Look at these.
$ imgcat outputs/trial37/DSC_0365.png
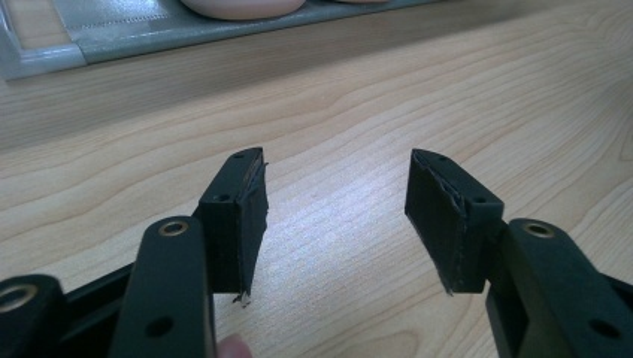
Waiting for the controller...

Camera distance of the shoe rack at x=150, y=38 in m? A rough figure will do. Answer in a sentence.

I'd estimate 0.19 m.

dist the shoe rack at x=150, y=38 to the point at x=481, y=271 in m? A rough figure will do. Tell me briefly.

Close to 0.20 m.

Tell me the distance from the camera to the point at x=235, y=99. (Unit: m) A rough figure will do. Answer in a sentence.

It's about 0.18 m away.

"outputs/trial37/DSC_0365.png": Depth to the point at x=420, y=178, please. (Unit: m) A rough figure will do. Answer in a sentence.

It's roughly 0.10 m from the lens.

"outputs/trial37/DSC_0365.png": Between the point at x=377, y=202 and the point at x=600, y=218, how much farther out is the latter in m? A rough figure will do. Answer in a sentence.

I'd say 0.03 m.

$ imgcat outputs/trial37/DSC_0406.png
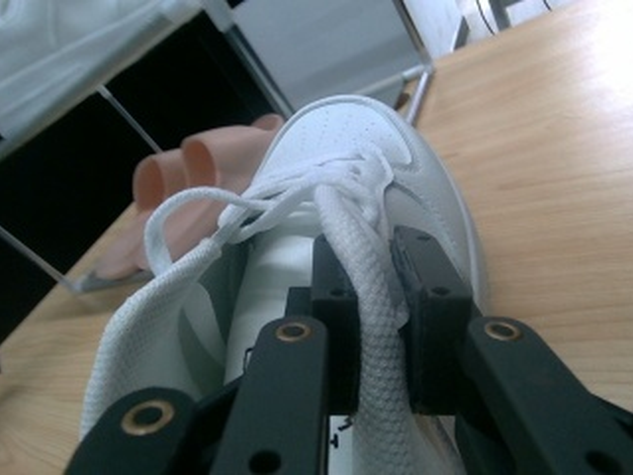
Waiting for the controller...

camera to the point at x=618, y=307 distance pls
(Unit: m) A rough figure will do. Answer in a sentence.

Its depth is about 0.18 m.

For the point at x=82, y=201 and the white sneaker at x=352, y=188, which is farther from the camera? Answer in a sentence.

The point at x=82, y=201 is farther.

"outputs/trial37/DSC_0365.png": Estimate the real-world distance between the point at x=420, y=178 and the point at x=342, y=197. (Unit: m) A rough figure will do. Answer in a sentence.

That's roughly 0.07 m.

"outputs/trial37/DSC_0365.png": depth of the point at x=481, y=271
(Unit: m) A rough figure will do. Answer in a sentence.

The depth is 0.08 m.

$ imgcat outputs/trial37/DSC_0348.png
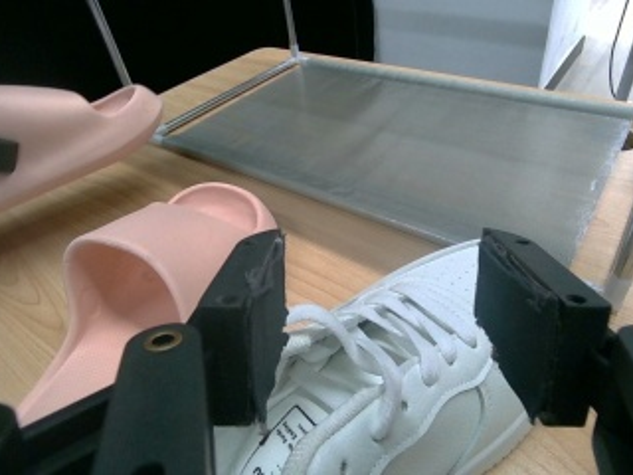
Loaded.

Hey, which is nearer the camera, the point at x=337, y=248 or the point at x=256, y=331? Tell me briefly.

The point at x=256, y=331.

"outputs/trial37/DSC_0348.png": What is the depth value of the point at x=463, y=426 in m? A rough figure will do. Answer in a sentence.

It's roughly 0.16 m from the lens.

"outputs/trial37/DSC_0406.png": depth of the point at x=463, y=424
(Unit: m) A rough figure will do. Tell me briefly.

0.07 m, roughly.

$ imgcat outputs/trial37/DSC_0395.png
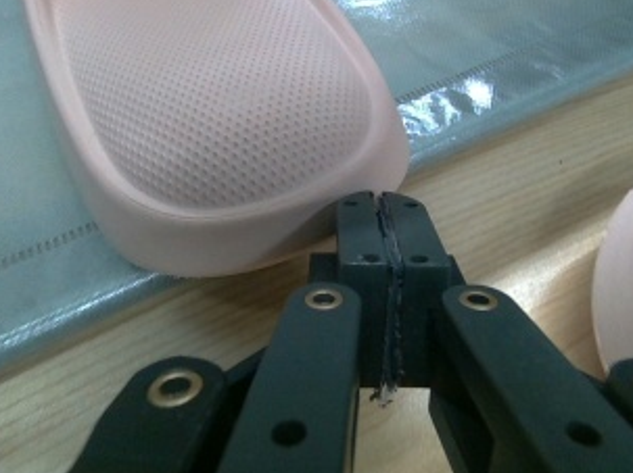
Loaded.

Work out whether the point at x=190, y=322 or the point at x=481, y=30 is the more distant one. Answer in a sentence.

The point at x=481, y=30 is the more distant one.

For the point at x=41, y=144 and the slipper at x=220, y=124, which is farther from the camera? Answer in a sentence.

That's the point at x=41, y=144.

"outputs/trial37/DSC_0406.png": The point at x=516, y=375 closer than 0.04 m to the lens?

No.

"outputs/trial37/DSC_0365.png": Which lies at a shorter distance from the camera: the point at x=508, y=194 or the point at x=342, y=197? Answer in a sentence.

The point at x=342, y=197 is closer to the camera.

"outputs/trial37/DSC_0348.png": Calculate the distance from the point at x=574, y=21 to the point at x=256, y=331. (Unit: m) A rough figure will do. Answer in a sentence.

It's about 2.25 m.

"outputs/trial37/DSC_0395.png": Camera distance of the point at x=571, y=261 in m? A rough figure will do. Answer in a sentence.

That's 0.13 m.

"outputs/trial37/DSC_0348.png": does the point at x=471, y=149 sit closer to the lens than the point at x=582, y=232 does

No.

